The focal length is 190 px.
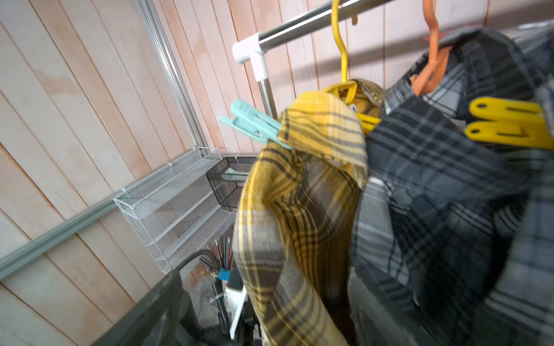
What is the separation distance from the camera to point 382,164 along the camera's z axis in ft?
0.522

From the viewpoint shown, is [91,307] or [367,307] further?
[91,307]

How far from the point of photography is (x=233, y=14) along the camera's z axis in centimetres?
52.4

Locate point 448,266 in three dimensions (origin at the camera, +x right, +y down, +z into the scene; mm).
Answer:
(173, 84, 183)

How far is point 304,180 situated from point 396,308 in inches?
5.00

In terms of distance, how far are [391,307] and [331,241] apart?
13.4cm

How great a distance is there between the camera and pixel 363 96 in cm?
22.3

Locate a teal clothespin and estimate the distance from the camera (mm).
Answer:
(252, 125), 167 mm

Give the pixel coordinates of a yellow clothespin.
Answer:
[506, 124]

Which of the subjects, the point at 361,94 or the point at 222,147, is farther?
the point at 222,147

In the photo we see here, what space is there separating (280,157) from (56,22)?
0.720 m

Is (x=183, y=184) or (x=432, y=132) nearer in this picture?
(x=432, y=132)

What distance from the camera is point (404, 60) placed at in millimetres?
398

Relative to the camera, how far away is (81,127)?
52.9 cm

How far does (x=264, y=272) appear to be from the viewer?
0.438 feet

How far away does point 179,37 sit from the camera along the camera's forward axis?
650mm

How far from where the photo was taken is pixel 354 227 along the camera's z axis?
0.171 meters

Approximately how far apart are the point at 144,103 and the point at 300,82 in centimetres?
52.1

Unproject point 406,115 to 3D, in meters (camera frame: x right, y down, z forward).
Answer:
(0.106, -0.039, 0.145)
